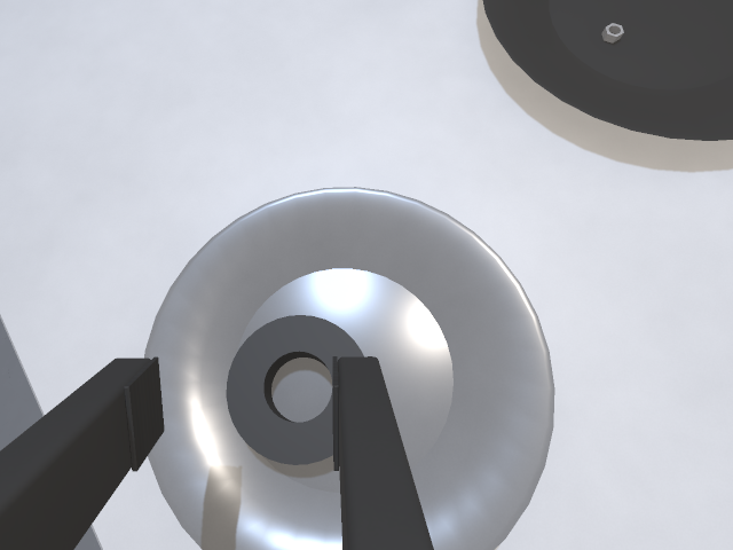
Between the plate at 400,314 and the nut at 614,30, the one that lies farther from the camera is the nut.
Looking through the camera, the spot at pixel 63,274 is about 24.5 cm away.
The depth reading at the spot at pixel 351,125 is 27.9 cm.
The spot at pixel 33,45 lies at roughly 30.0 cm from the camera.
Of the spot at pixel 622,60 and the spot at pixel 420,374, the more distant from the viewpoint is the spot at pixel 622,60.
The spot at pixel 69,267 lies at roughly 24.7 cm from the camera.
